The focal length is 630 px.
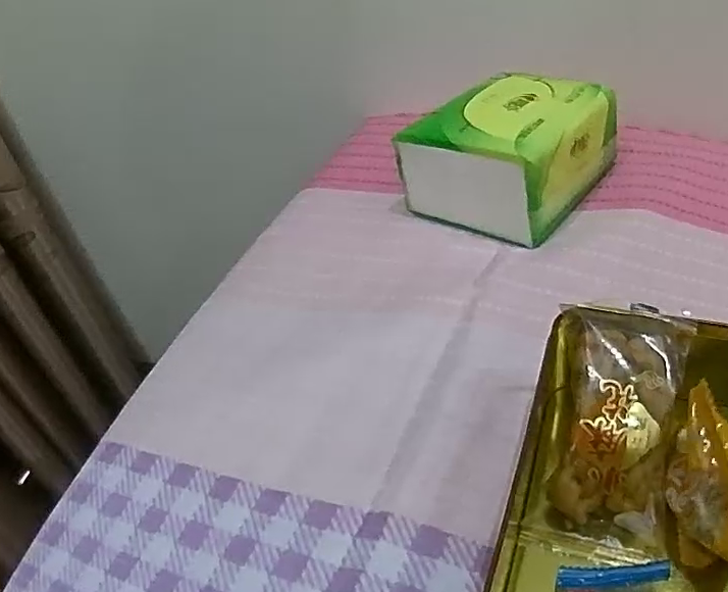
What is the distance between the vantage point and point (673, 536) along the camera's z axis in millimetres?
203

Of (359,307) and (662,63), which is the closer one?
(359,307)

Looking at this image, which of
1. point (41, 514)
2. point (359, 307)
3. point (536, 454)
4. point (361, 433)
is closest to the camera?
point (536, 454)

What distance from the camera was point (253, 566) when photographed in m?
0.236

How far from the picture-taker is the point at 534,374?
0.947ft

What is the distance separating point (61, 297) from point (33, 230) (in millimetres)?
116

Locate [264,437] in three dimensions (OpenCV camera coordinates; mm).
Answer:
(-48, 66, 291)

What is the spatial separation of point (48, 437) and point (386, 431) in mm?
779

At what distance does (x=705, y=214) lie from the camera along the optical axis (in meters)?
0.371

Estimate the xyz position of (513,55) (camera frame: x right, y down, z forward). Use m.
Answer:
(0.120, -0.207, 0.490)

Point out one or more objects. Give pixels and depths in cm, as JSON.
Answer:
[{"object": "checked purple cloth", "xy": [263, 589], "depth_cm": 22.7}]

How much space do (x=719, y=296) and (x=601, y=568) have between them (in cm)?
18.6

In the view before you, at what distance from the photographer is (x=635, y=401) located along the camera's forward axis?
0.703 ft

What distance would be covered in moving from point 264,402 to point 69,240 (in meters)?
0.716

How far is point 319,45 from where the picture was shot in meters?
0.554

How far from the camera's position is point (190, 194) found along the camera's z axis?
750 mm

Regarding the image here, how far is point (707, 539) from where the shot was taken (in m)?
0.183

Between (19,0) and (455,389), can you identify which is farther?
(19,0)
